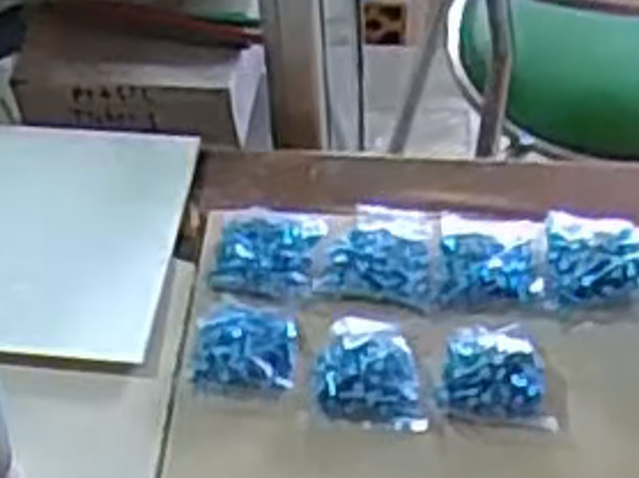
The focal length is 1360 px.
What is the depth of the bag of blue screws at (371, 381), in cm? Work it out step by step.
Edge pixels: (371, 319), (371, 425)
Real span: about 6.2 cm
Span in pixels = 425 - 319 = 106 px
Depth = focal length * real span / span in pixels = 1360 * 6.2 / 106 = 79.5 cm
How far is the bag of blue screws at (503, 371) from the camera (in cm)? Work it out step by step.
Edge pixels: (439, 378), (547, 378)
Real span: about 6.3 cm
Span in pixels = 547 - 439 = 108 px
Depth = focal length * real span / span in pixels = 1360 * 6.3 / 108 = 79.3 cm
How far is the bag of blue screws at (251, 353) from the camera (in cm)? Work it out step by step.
Edge pixels: (191, 353), (298, 352)
Real span: about 6.5 cm
Span in pixels = sqrt((298 - 191)^2 + (353 - 352)^2) = 107 px
Depth = focal length * real span / span in pixels = 1360 * 6.5 / 107 = 82.6 cm
